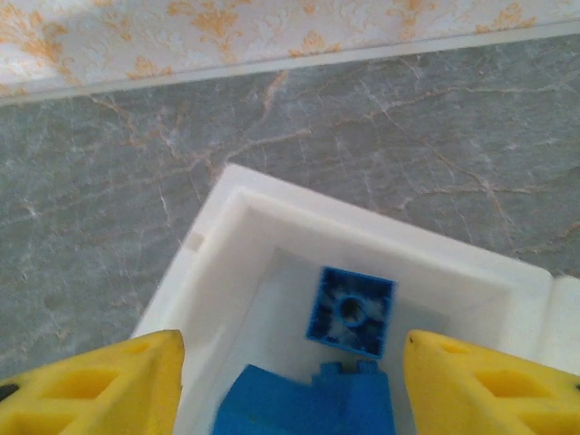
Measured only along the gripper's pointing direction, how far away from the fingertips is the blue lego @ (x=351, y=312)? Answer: 1.9 in
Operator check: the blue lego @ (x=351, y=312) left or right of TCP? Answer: right
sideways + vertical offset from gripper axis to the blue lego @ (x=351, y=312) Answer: 0.9 in right, 1.2 in down
